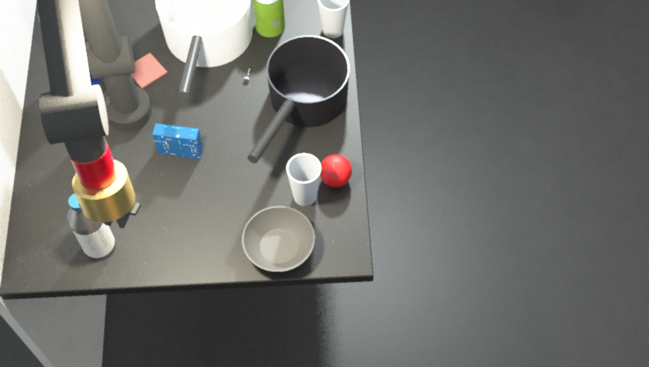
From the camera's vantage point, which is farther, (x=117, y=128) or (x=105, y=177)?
(x=117, y=128)

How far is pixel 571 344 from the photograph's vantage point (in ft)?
8.59

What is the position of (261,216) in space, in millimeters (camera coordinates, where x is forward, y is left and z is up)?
(1811, 123, -65)

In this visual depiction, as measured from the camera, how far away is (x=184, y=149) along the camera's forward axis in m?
1.88

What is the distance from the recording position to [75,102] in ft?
4.22

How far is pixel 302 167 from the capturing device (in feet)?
5.96

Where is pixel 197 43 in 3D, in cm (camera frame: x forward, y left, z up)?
(190.6, 26.1, 28.8)

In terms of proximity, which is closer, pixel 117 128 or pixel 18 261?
pixel 18 261

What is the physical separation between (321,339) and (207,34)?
1056 millimetres

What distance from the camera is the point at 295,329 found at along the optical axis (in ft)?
8.68

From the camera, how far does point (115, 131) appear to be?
76.42 inches

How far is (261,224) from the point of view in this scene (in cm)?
181.5

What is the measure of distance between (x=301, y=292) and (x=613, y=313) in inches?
35.31

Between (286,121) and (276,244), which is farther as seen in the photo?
(286,121)

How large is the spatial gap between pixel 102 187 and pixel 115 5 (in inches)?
32.79

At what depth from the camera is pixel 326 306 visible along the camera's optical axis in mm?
2677

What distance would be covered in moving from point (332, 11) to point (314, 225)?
46.7cm
